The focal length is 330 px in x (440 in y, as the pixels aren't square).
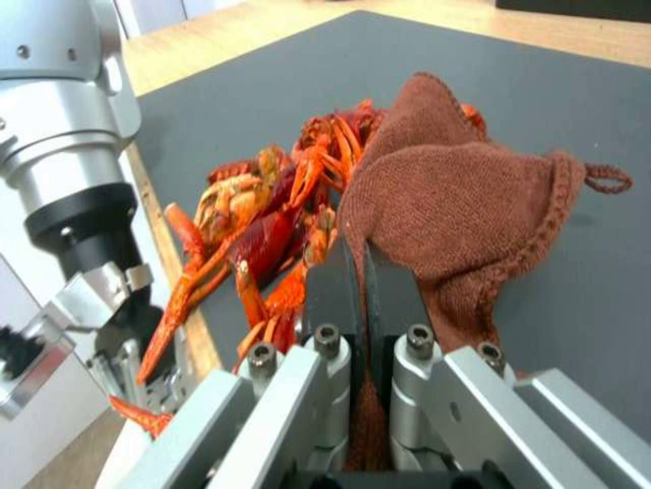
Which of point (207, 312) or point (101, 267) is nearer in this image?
point (207, 312)

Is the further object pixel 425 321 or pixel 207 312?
pixel 207 312

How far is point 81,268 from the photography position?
0.237 m

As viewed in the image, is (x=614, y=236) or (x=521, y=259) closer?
(x=521, y=259)

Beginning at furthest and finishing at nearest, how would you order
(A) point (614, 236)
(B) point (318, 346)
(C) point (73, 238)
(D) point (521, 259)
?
(C) point (73, 238), (A) point (614, 236), (D) point (521, 259), (B) point (318, 346)

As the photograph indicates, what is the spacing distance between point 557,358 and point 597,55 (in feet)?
1.055

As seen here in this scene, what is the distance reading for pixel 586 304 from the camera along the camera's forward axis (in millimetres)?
152

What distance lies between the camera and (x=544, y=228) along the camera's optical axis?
0.123 metres

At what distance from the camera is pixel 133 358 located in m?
0.234

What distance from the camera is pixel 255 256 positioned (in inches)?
6.94

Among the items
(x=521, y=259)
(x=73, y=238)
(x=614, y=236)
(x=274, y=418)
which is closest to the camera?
(x=274, y=418)

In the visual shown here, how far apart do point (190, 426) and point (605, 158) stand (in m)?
0.276

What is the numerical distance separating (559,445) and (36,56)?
0.318 meters

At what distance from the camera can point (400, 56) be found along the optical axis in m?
0.397

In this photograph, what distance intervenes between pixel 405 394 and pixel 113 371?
0.270 metres

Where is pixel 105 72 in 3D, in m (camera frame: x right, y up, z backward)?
(-0.182, 0.107, -0.269)

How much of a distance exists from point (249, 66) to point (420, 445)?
0.454m

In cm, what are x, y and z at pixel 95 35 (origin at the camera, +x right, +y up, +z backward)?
(-18.0, 12.3, -25.5)

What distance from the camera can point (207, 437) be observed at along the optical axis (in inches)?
2.66

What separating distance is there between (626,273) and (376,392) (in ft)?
0.487

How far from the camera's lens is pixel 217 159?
0.292 metres

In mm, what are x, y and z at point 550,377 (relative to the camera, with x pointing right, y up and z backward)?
(52, -23, -76)

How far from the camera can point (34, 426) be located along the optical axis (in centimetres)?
91.5
